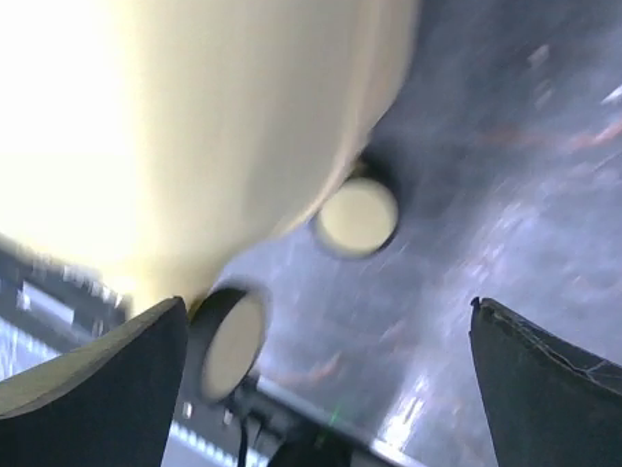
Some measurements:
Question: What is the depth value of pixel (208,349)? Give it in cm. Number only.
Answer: 20.8

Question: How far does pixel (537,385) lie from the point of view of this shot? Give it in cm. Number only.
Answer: 9.8

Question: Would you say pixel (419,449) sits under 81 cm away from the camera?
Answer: Yes.

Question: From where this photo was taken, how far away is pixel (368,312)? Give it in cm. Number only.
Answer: 40.9

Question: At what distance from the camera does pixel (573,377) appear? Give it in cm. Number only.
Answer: 8.7

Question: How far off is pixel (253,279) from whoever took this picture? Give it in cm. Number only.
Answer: 44.4

